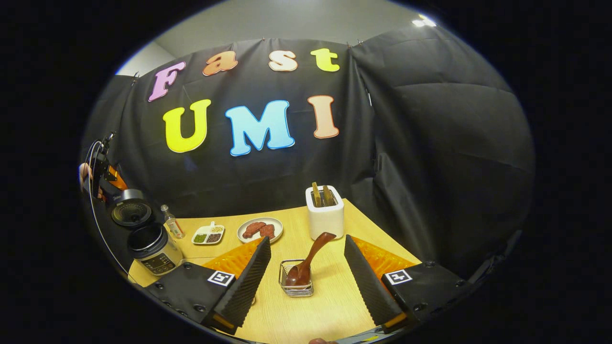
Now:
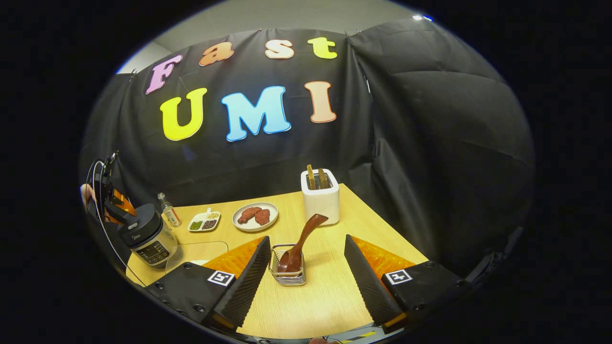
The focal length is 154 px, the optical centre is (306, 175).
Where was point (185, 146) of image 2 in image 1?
[188, 158]
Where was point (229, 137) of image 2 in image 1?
[233, 152]
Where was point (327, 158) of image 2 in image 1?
[330, 174]
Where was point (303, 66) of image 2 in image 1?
[307, 79]
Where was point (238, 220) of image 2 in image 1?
[243, 235]
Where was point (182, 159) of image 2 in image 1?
[186, 172]
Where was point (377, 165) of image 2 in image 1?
[378, 179]
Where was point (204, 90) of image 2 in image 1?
[208, 101]
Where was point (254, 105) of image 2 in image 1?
[258, 119]
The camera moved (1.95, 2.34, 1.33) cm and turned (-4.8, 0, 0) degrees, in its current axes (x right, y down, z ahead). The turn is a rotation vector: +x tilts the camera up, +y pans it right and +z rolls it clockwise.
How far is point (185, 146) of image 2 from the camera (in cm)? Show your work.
In image 1: (188, 158)
Lens distortion: too large to triangulate
Estimated depth ≈ 64.0 cm
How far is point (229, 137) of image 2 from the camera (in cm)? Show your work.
In image 1: (233, 152)
Lens distortion: too large to triangulate
Estimated depth ≈ 72.2 cm
